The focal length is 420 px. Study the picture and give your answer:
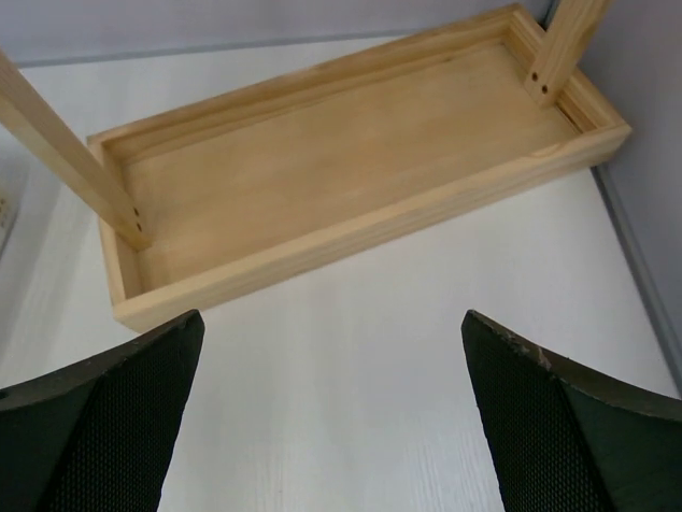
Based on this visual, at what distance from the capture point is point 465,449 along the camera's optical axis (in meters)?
0.371

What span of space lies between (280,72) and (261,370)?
1.347 ft

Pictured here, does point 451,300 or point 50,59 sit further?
point 50,59

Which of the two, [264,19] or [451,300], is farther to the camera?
[264,19]

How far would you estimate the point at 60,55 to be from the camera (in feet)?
2.074

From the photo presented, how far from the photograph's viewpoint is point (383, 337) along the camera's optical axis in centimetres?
41.8

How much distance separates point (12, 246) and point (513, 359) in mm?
570

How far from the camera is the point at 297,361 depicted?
1.350ft

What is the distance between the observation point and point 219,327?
43.1 cm

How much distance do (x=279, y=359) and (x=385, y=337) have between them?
0.107 meters

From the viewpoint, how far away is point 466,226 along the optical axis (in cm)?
46.9

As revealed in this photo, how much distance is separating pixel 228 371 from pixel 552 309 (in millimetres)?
329

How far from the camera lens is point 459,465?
1.199 ft

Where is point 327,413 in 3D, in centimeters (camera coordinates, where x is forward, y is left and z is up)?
(38.9, 1.2, -14.6)

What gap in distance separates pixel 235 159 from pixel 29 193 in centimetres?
25.9

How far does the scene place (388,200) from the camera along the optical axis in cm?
48.3

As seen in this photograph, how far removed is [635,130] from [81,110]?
704mm

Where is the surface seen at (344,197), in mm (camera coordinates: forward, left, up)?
(488, -4, 67)

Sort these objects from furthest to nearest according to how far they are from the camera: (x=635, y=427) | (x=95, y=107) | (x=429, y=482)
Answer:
(x=95, y=107), (x=429, y=482), (x=635, y=427)

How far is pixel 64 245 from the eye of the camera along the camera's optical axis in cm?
48.2

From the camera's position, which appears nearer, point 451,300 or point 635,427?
point 635,427

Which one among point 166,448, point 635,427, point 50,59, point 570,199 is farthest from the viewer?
point 50,59

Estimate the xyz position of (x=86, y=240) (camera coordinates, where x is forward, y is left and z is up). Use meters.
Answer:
(0.483, 0.294, 0.018)
